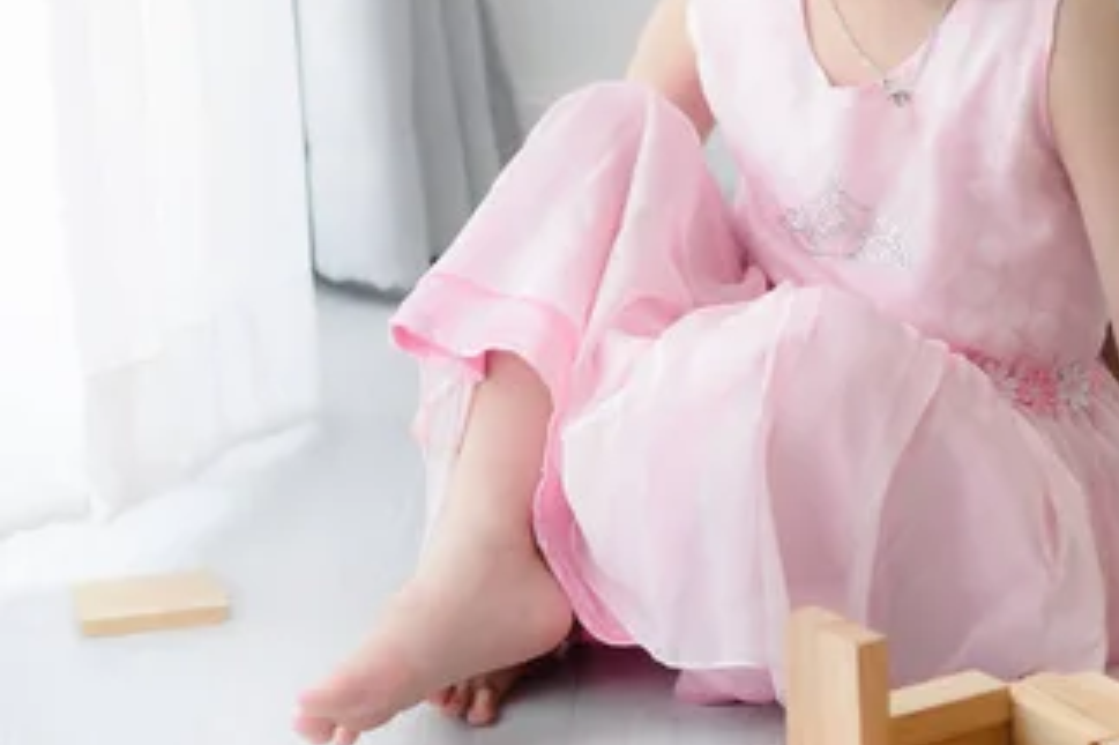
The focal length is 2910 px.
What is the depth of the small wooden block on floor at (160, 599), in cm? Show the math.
Endpoints: (74, 612), (228, 594)
Physical size ~ 9.7 cm
Apparent size = sqrt((228 - 74)**2 + (612 - 594)**2) = 155 px
Depth = focal length * physical size / apparent size = 2910 * 9.7 / 155 = 182.1 cm
